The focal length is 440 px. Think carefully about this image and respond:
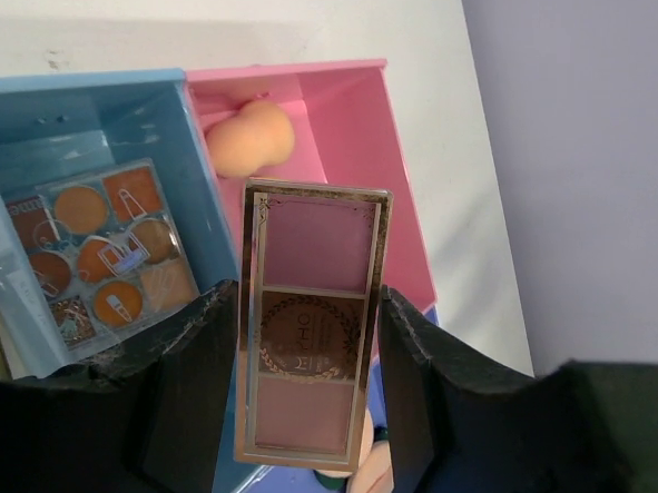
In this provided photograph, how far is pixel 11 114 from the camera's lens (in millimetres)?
142

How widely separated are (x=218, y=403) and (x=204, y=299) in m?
0.029

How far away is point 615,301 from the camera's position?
2.090ft

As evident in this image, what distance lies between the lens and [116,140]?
0.676 feet

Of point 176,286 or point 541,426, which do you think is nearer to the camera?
point 541,426

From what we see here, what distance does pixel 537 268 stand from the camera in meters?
0.682

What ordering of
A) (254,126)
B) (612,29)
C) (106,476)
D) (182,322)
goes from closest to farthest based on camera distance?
1. (106,476)
2. (182,322)
3. (254,126)
4. (612,29)

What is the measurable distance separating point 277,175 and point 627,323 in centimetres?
60.8

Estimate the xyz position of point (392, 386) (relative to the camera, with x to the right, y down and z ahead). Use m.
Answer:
(0.016, 0.034, 0.108)

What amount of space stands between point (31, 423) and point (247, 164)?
8.16 inches

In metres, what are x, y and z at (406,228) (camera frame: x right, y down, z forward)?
(0.054, -0.012, 0.303)

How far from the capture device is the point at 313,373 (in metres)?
0.150

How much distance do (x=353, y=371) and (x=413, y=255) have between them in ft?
0.554

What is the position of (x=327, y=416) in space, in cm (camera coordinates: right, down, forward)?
(0.0, 6.1, 15.5)

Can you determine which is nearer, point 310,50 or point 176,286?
point 176,286

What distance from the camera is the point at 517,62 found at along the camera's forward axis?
1.931ft

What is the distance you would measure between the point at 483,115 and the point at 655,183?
0.231m

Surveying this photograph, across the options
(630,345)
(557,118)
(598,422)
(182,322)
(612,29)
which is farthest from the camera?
(630,345)

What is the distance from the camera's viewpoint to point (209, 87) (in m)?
0.187

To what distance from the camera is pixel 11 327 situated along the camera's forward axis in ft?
0.567

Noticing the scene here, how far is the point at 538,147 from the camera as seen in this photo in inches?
24.14

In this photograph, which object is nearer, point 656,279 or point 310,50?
point 310,50

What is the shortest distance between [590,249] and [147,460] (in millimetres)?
691
